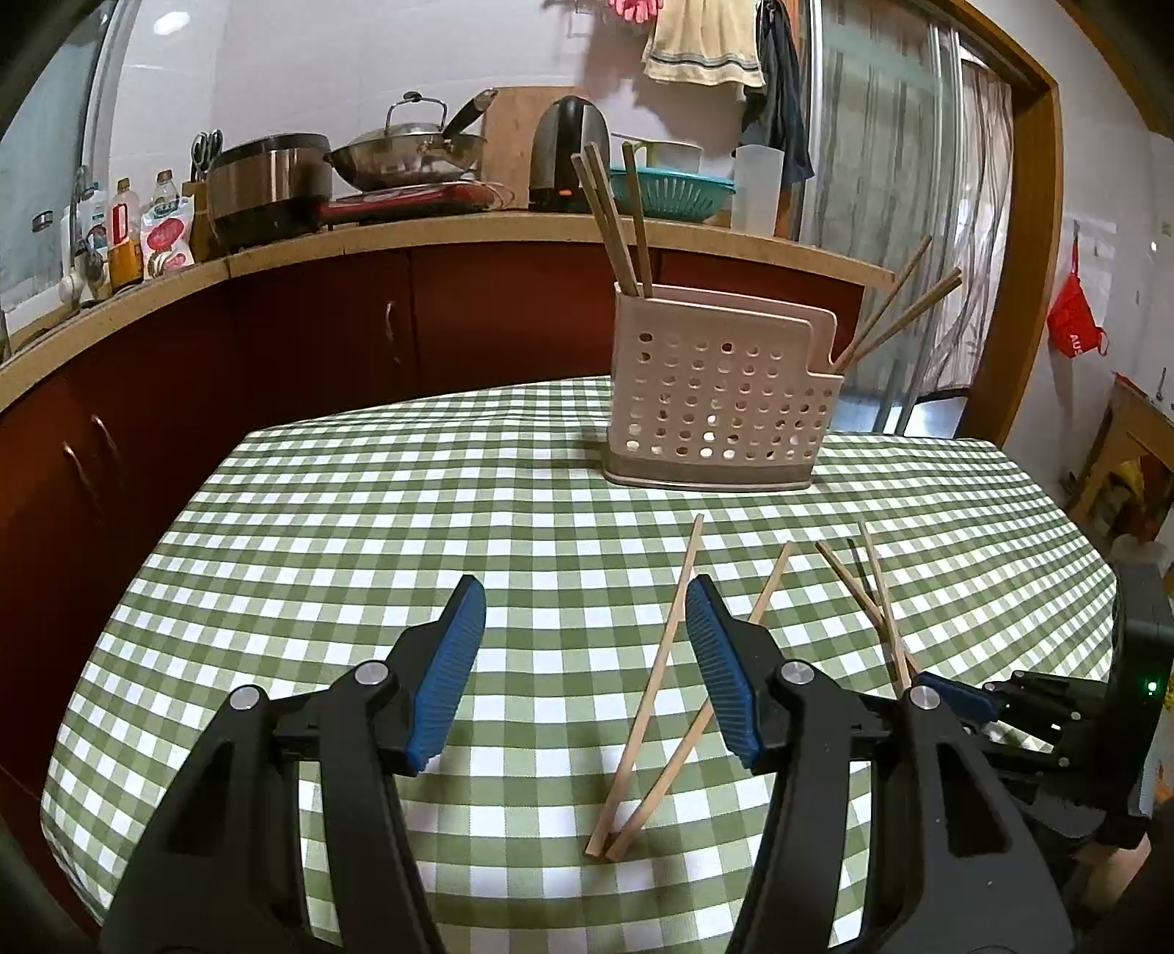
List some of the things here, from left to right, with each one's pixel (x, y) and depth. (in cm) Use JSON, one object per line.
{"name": "metal wok", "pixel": [400, 155], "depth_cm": 61.2}
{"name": "wooden cutting board", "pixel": [511, 122], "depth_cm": 85.3}
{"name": "black electric kettle", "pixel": [571, 123], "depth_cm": 57.5}
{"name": "wooden chopstick", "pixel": [593, 156], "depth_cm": 21.7}
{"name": "wooden chopstick", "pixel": [595, 845], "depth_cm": 13.6}
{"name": "wooden chopstick", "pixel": [616, 850], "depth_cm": 13.3}
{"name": "teal plastic basket", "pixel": [665, 194], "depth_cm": 78.1}
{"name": "beige plastic basket", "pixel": [712, 390], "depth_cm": 30.7}
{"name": "white plastic pitcher", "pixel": [757, 169], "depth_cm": 77.9}

